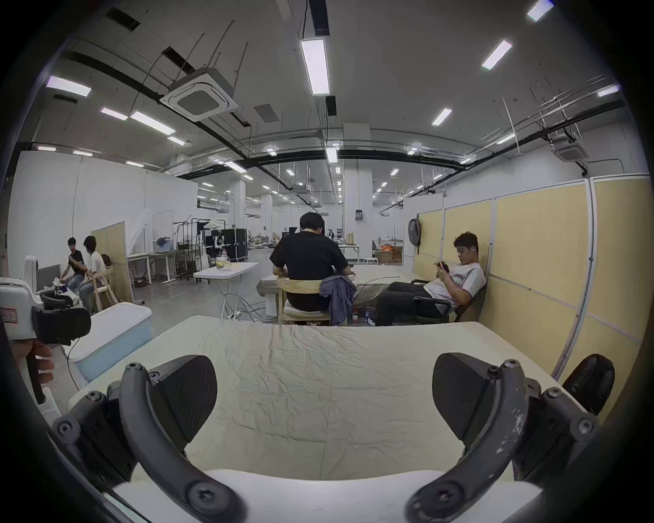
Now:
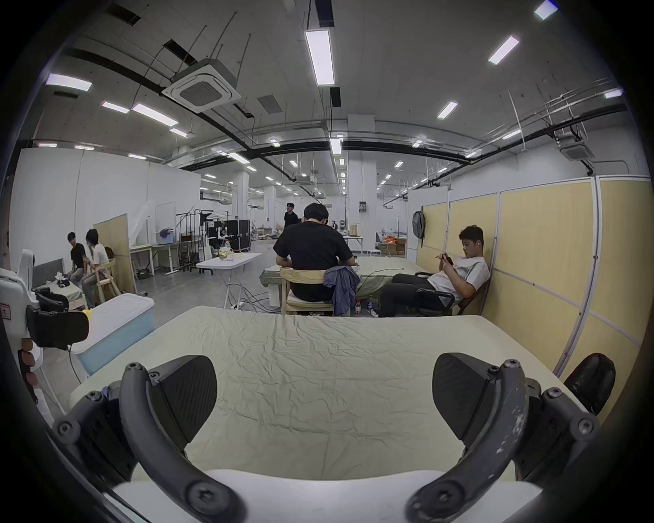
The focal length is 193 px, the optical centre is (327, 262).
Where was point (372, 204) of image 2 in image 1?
[368, 212]
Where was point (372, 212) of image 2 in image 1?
[368, 221]
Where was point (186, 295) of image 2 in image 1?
[183, 304]
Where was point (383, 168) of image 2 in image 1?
[379, 176]
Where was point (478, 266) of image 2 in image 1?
[473, 272]
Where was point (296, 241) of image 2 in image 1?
[293, 251]
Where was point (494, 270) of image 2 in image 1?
[490, 276]
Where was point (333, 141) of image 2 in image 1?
[329, 150]
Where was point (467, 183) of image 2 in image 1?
[462, 189]
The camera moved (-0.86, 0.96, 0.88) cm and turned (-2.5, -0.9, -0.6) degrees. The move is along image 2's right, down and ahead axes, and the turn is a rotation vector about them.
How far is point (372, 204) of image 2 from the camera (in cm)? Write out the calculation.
Same point in image 1: (368, 212)
Lens distortion: small
Without the rotation = (368, 212) rotated by (2.5, 0.9, 0.6) degrees = (372, 203)
Disparity in y = 203 - 204 = -1 px, too small to triangulate
Depth by eye ≈ 636.1 cm
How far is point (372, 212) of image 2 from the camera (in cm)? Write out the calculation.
Same point in image 1: (368, 221)
Lens distortion: small
Without the rotation = (368, 221) rotated by (2.5, 0.9, 0.6) degrees = (372, 212)
Disparity in x = 372 - 372 = 0 px, too small to triangulate
Depth by eye ≈ 639.7 cm
